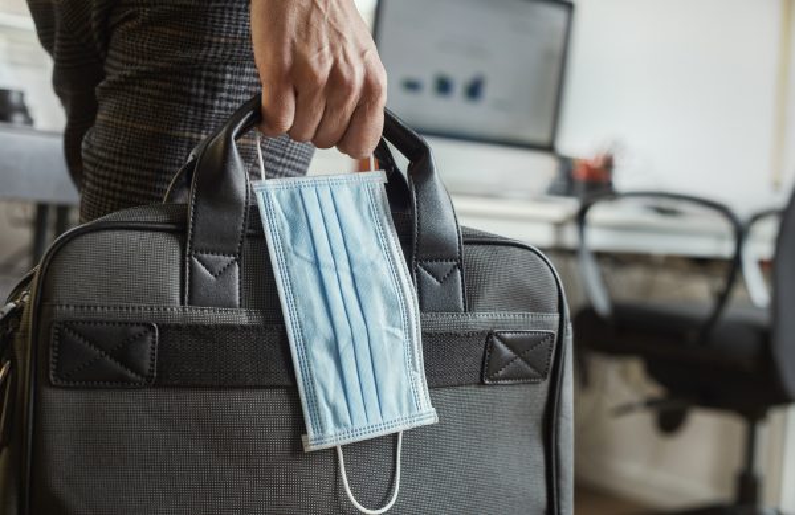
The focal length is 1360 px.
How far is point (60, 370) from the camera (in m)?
1.151
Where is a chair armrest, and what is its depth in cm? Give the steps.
Location: (595, 272)
Opposite edges: (578, 249), (740, 256)
Size in the image = sqrt((740 - 578)^2 + (256 - 249)^2) = 162 px
True size ≈ 30.9 cm
Depth = focal length * true size / size in the image = 1360 * 30.9 / 162 = 259.4 cm
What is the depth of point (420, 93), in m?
2.968
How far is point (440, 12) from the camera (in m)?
2.961
